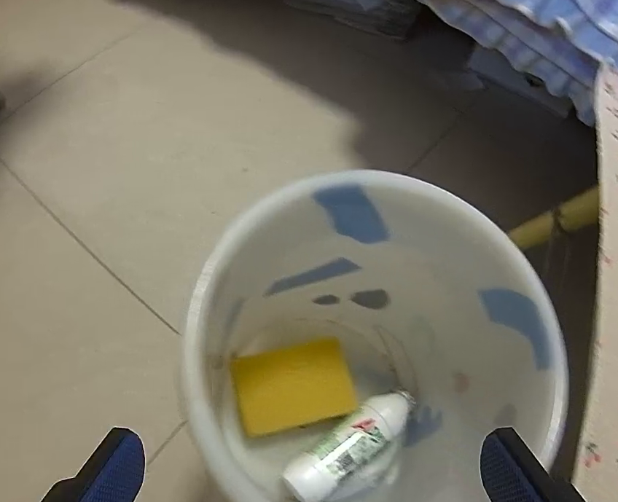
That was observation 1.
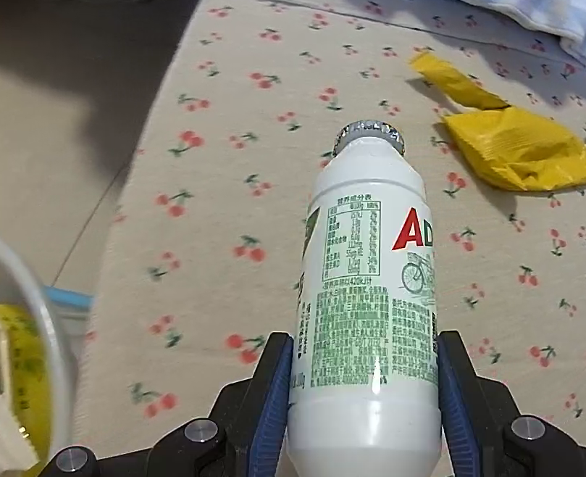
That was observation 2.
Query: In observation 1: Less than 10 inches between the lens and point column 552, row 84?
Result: No
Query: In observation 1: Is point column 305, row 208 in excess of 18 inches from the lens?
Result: No
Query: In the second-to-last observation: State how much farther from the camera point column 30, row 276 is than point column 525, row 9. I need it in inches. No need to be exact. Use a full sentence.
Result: Compared with point column 525, row 9, point column 30, row 276 is farther from the lens by 5 inches.
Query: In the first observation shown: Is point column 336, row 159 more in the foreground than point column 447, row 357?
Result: No
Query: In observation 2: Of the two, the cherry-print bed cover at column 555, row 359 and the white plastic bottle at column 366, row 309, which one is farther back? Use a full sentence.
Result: Checking the cherry-print bed cover at column 555, row 359 against the white plastic bottle at column 366, row 309, the farther from the camera turns out to be the cherry-print bed cover.
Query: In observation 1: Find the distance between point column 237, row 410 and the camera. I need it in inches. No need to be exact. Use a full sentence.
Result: The photo places point column 237, row 410 at a depth of 12 inches.
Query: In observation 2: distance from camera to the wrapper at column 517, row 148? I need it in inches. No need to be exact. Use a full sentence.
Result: The camera sees the wrapper at column 517, row 148 at a depth of 10 inches.
